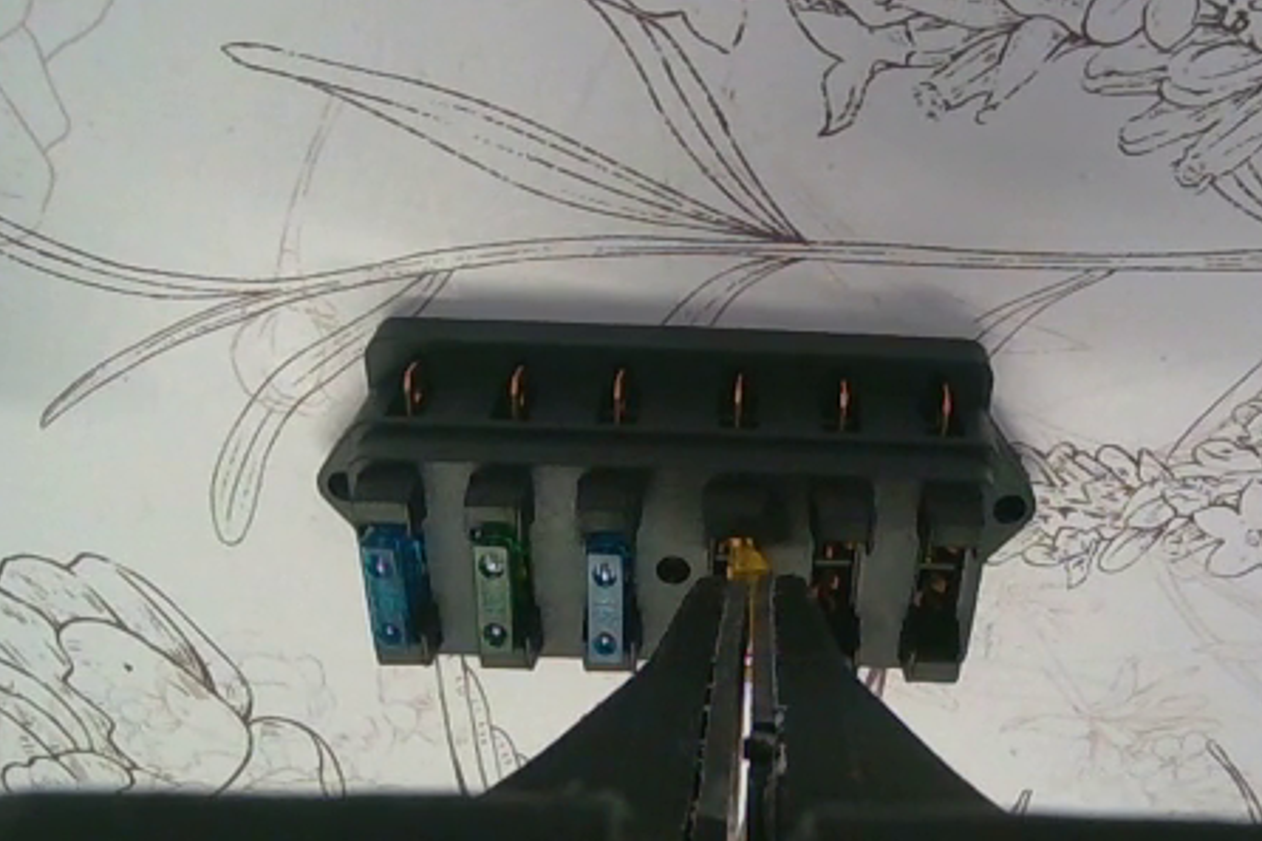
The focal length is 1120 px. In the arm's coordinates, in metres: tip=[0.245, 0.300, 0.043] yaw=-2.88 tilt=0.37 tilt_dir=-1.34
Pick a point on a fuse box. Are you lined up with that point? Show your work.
Fuse box: at (674, 494)
Spot straight below the gripper: (718, 557)
Gap right in the picture ≈ -0.006 m
Gap up in the picture ≈ 0.008 m
Picture right, in the arm's axes = (cos(yaw), sin(yaw)) = (cos(-2.88), sin(-2.88)) = (-0.966, -0.259)
Picture up, in the arm's axes = (-sin(yaw), cos(yaw)) = (0.259, -0.966)
Move = gap right × picture right + gap up × picture up = -0.006 × (-0.966, -0.259) + 0.008 × (0.259, -0.966) = (0.008, -0.006) m
New position = tip + move = (0.245, 0.300) + (0.008, -0.006) = (0.253, 0.294) m
Length of the move = √(0.008² + (-0.006)²) = 0.010 m
Lined up (within 0.02 m)? 0.010 < 0.02, so yes
